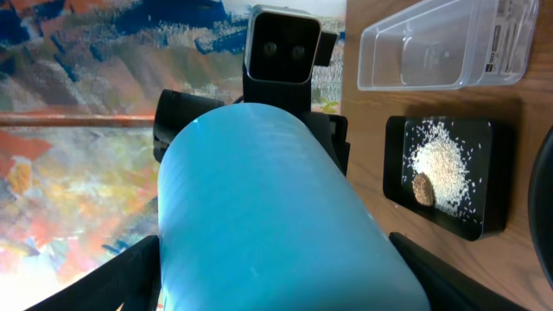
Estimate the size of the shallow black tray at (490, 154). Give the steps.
Real size ≈ 19.4 cm
Edge pixels: (443, 227), (452, 117)
Apparent size = √((452 − 443)² + (227 − 117)²) = 110 px
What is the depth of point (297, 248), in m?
0.060
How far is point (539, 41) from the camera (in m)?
0.350
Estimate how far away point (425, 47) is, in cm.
55.4
